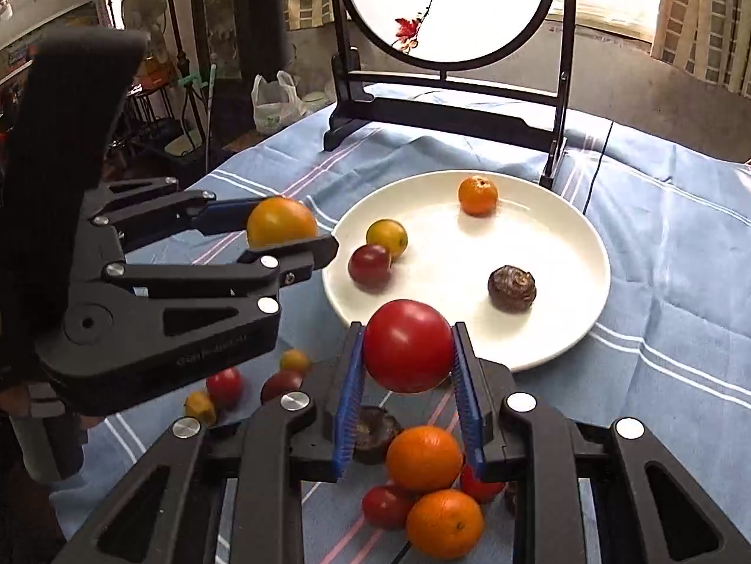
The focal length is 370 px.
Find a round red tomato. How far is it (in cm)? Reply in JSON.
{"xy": [407, 344], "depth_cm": 10.4}
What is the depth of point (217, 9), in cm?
130.8
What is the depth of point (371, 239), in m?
0.334
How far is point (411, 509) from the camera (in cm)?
16.9
